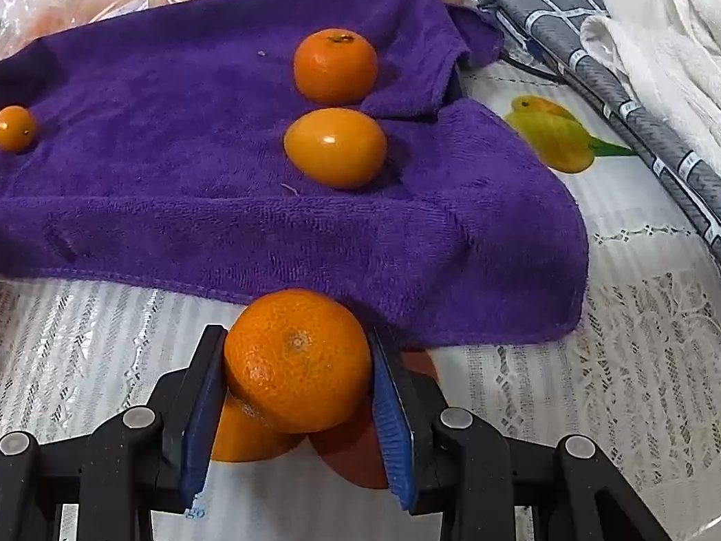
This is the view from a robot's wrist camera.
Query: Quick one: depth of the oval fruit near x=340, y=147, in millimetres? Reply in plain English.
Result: From the lens, the oval fruit near x=340, y=147 is about 154 mm away.
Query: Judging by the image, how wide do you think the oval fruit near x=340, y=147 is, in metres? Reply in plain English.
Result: The breadth of the oval fruit near x=340, y=147 is about 0.041 m.
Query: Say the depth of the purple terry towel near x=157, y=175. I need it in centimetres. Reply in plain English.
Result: Measured from the camera, the purple terry towel near x=157, y=175 is 19.5 cm away.
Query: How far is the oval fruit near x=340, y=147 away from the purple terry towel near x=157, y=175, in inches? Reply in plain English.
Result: Between the oval fruit near x=340, y=147 and the purple terry towel near x=157, y=175, the distance is 3.7 in.
